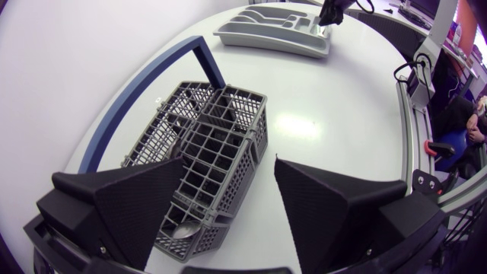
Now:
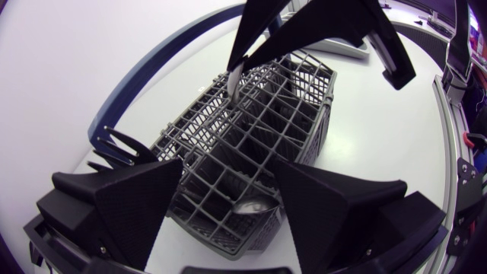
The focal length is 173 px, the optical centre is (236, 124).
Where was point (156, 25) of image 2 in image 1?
[111, 32]
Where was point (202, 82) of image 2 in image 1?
[159, 92]
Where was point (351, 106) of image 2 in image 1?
[303, 115]
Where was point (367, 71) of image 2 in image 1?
[324, 71]
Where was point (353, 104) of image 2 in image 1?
[304, 113]
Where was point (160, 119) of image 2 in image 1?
[123, 134]
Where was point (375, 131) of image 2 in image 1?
[325, 142]
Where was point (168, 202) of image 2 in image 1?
on the gripper
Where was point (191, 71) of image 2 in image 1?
hidden
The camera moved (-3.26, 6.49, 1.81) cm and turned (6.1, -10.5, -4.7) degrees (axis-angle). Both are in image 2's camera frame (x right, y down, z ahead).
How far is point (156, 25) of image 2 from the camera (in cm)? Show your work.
Match in image 1: (111, 32)
Lens distortion: too large to triangulate
Depth by eye: about 53.6 cm
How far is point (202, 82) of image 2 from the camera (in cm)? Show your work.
Match in image 1: (159, 92)
Lens distortion: too large to triangulate
Depth by eye: about 49.0 cm
